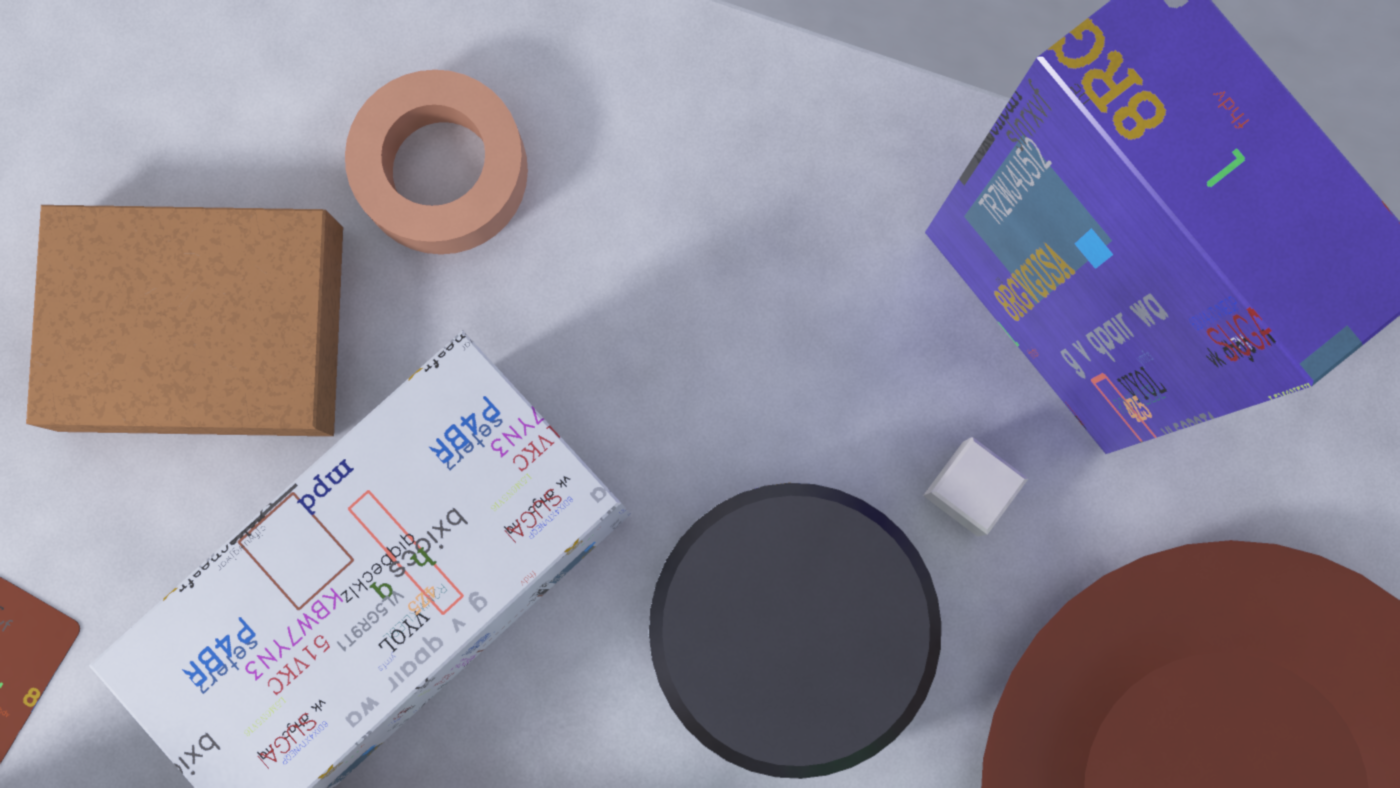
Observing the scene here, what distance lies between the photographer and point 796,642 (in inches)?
18.14

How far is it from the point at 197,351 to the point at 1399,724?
0.378m

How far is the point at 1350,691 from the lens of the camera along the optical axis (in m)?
0.487

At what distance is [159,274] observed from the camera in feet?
1.583

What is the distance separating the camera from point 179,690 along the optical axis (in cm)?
42.7

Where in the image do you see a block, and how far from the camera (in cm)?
(975, 487), 48.2 cm

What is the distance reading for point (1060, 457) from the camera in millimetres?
503

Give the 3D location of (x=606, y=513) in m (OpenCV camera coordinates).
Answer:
(-0.025, 0.032, 0.433)

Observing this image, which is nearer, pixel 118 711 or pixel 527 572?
pixel 527 572

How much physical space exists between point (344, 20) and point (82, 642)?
21.3 cm

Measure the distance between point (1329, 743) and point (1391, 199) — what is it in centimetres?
66.8

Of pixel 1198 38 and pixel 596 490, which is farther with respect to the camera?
pixel 596 490

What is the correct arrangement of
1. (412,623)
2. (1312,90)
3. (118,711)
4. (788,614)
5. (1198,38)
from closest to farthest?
(1198,38) → (412,623) → (788,614) → (118,711) → (1312,90)

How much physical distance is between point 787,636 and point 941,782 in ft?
0.246

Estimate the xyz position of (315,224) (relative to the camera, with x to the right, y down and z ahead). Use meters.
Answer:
(-0.116, -0.051, 0.484)

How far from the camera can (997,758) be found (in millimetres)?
474

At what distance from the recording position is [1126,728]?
489mm

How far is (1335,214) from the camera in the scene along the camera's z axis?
0.337 m
